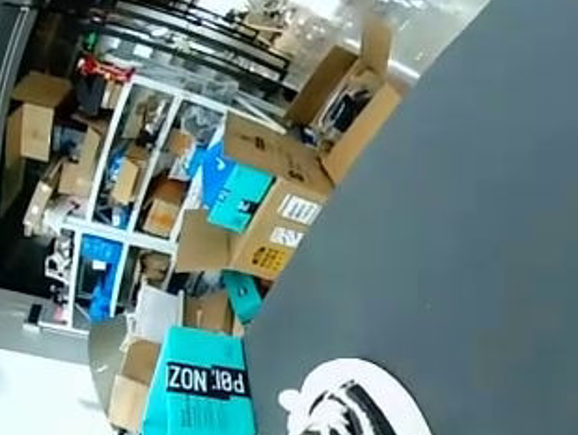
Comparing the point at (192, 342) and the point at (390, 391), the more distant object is the point at (192, 342).
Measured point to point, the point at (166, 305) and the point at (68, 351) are 173.6 cm apart.
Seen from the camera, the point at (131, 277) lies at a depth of 310.3 cm.
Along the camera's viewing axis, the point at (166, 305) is 210.4 cm out.
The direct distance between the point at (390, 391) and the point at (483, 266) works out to 13.2 cm.
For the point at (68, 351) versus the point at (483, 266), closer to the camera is the point at (483, 266).
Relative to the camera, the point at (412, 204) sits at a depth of 39.8 cm.
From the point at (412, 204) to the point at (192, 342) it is 44.8 cm.
